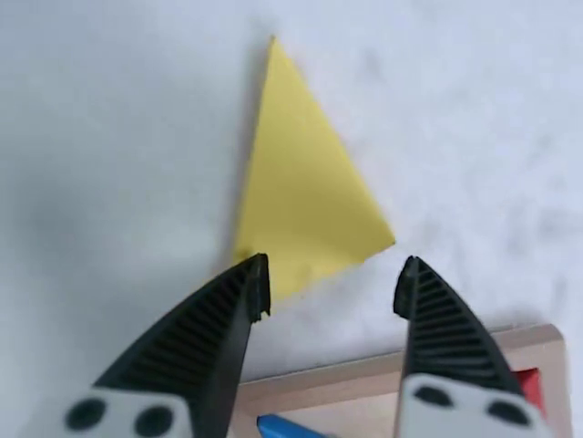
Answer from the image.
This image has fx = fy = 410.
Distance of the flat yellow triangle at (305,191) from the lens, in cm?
15.2 centimeters
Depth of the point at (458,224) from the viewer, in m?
0.149 meters
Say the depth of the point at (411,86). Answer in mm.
136 millimeters
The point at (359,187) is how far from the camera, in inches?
5.9 inches
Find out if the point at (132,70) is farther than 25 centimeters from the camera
No
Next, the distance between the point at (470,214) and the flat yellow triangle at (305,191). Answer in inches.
2.3 inches
